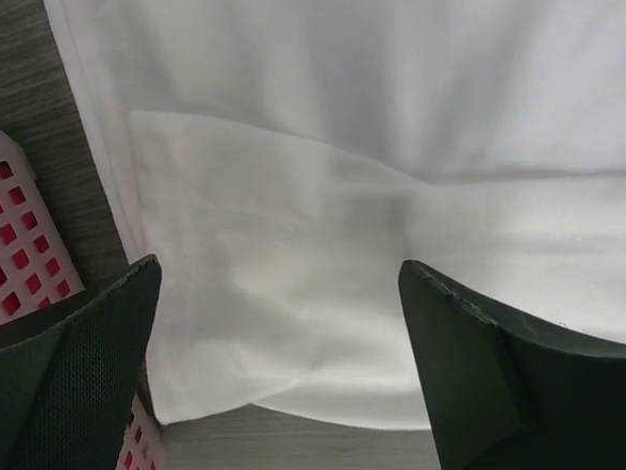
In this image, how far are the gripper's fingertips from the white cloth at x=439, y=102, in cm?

Looks like 7.6 centimetres.

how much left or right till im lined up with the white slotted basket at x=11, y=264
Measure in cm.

I'd say 9.5 centimetres to the left.

